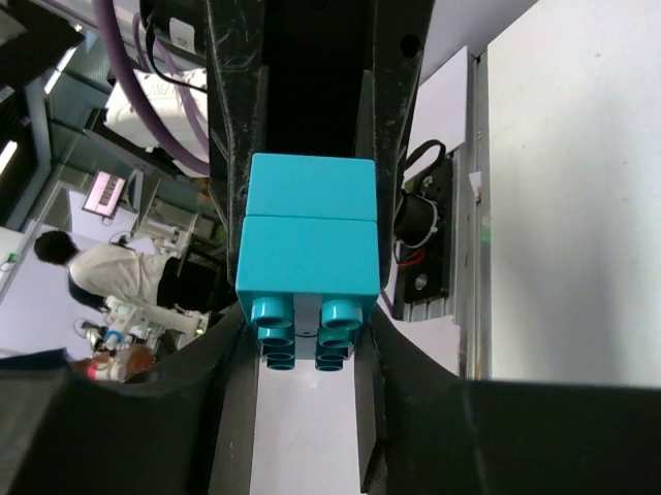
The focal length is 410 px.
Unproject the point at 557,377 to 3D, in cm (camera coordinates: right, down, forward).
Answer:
(18.2, 10.0, 32.2)

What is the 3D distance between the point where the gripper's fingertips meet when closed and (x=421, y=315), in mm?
361

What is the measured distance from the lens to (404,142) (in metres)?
0.168

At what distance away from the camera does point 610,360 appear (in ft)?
0.957

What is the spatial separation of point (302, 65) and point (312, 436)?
579 mm

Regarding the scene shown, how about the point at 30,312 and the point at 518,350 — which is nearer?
the point at 518,350

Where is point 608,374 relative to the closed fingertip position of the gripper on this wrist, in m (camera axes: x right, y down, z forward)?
(0.208, 0.071, 0.140)

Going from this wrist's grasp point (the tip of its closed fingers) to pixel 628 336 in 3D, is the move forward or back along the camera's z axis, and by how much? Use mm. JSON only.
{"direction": "forward", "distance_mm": 138}

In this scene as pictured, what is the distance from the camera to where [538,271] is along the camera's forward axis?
0.371 meters

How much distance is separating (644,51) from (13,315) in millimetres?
4429

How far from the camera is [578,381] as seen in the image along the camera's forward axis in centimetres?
30.7

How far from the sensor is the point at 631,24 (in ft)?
1.227

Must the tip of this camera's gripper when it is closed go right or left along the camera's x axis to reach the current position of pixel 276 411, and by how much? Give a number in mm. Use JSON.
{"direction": "left", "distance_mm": 96}

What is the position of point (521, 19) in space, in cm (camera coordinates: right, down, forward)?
(24.9, -30.7, 52.3)

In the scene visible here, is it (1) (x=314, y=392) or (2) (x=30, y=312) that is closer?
(1) (x=314, y=392)

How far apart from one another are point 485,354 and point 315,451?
1.083 feet

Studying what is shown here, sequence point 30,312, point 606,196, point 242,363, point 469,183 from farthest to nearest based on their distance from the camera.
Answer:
point 30,312
point 469,183
point 606,196
point 242,363

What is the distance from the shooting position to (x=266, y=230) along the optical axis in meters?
0.095

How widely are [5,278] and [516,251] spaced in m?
4.392

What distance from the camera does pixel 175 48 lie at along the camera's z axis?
0.783 ft

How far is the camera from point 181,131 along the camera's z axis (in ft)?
1.208

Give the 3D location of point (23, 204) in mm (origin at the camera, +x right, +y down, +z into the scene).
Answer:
(-3120, -496, 4052)

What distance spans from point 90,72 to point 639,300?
16.177ft

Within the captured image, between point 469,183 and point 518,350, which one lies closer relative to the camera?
point 518,350

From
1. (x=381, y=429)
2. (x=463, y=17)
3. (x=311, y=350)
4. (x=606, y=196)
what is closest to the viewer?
(x=381, y=429)

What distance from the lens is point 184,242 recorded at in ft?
9.435

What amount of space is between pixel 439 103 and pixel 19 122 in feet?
15.888
